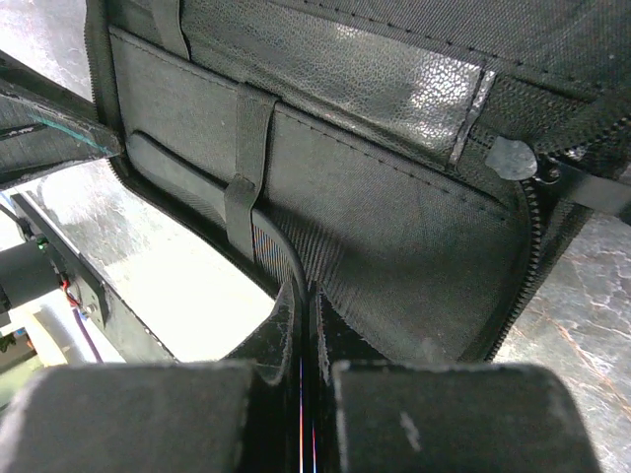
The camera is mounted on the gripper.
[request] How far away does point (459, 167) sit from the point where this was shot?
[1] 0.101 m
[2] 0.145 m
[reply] 1
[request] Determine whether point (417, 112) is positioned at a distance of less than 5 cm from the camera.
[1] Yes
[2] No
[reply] 2
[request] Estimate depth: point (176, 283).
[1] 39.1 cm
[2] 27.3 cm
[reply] 2
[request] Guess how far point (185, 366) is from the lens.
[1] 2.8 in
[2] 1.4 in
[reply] 2
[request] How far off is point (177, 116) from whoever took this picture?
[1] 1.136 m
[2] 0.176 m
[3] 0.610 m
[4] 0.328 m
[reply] 2
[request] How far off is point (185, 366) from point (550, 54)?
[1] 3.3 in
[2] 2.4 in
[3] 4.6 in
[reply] 1
